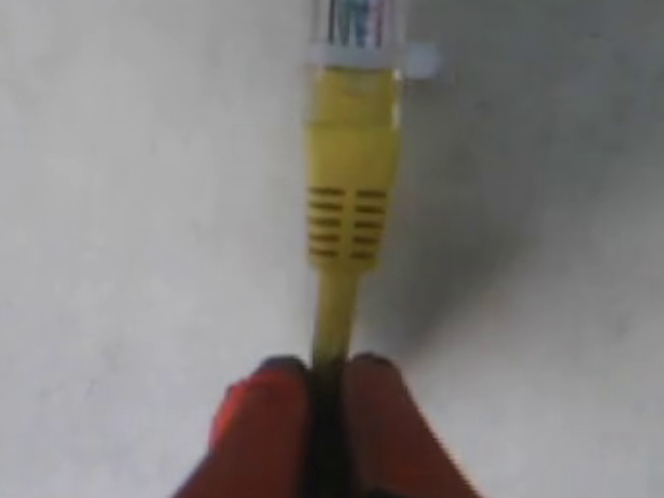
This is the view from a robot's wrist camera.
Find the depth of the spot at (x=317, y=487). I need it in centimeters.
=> The camera is 10.6 centimeters from the spot at (x=317, y=487).
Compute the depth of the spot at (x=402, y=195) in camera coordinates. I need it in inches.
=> I'd estimate 5.3 inches.
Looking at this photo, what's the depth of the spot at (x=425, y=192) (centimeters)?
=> 13.4 centimeters from the camera.
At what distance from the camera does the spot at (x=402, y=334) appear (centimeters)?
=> It's roughly 13.9 centimeters from the lens.
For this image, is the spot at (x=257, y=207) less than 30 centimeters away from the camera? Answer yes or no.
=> yes
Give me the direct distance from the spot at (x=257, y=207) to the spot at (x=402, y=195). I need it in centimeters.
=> Roughly 2.1 centimeters in a straight line.
